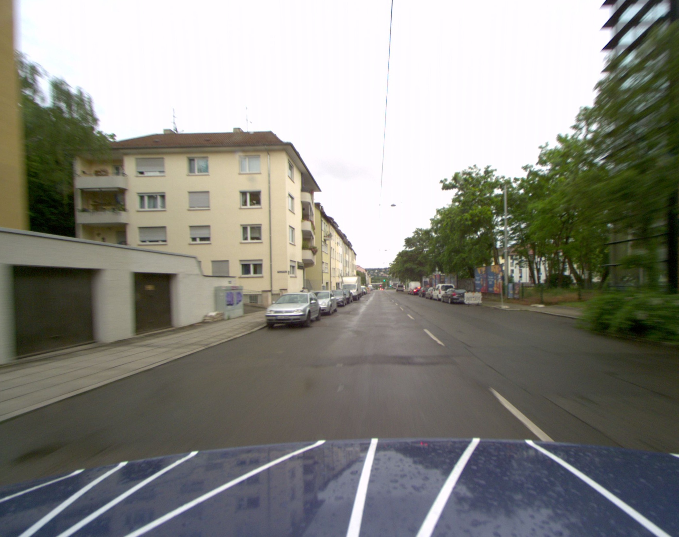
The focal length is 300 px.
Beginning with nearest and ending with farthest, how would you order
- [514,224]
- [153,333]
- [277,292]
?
1. [153,333]
2. [277,292]
3. [514,224]

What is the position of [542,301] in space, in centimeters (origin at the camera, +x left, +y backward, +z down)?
(-1322, -1788, 211)

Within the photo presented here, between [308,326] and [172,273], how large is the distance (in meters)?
5.35

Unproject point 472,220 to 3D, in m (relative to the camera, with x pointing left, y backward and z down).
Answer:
(-12.15, -26.32, -4.30)

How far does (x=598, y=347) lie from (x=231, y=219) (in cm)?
2606

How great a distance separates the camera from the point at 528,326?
13.4 metres

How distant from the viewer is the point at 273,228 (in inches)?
1043

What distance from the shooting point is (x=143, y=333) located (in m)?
10.8

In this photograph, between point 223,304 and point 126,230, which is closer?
point 223,304

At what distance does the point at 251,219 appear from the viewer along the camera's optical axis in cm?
2680

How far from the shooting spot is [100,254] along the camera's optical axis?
9.21 meters

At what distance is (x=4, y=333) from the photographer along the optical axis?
694 centimetres

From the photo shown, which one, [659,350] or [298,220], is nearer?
[659,350]

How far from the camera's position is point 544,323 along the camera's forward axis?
46.8ft

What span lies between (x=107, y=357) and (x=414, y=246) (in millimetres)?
68697

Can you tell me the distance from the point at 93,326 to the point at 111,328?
0.39m

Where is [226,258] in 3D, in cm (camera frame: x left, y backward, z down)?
(930, -2699, -72)

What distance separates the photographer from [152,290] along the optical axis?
11.3m

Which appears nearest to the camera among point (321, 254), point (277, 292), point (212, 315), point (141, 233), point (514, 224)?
point (212, 315)

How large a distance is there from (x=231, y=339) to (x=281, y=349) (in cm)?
288

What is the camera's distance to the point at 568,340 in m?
9.47

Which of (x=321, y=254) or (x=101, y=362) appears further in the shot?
(x=321, y=254)

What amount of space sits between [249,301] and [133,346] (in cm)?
1753
